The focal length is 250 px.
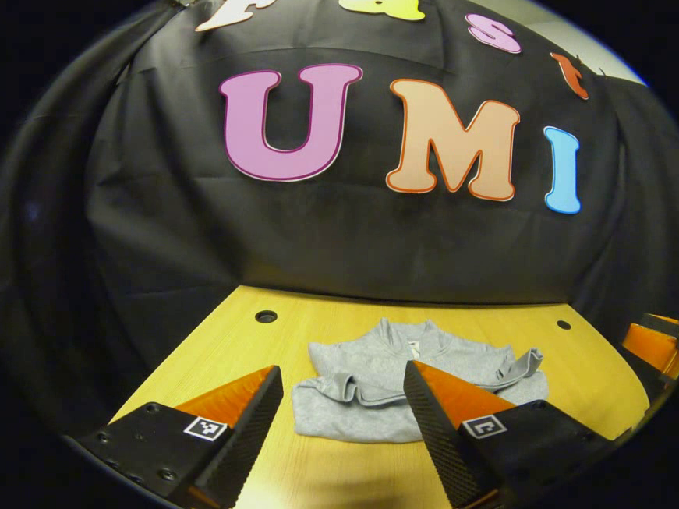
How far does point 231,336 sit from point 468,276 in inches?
22.11

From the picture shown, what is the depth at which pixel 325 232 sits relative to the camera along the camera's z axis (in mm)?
545

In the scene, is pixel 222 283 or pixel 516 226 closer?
pixel 516 226

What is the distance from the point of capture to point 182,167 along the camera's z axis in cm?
48.7

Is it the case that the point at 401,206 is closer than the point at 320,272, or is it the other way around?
the point at 401,206

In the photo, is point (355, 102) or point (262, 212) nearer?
point (355, 102)

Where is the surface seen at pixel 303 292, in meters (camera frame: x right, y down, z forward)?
(-0.093, 0.112, 0.633)

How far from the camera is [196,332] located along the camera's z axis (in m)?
0.446

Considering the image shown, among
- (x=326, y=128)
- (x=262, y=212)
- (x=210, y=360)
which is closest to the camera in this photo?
(x=210, y=360)

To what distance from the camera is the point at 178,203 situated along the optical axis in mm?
521

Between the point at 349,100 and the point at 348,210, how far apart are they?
0.883 ft

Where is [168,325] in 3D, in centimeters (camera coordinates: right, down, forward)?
(-50.2, 23.1, 58.0)

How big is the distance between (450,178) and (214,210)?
1.778ft

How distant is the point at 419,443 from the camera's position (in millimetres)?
232

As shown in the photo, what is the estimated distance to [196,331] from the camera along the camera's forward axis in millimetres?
449

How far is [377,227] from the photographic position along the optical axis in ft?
1.735

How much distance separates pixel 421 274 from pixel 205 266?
551 millimetres

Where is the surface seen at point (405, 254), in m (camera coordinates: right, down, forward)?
(0.149, -0.001, 0.548)

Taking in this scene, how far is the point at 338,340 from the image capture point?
1.554 ft

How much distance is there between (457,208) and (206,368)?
2.025ft

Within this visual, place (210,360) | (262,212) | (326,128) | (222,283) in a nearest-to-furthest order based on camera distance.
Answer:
(210,360) < (326,128) < (262,212) < (222,283)

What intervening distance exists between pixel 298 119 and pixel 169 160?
1.115 feet

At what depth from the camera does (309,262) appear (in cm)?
58.2
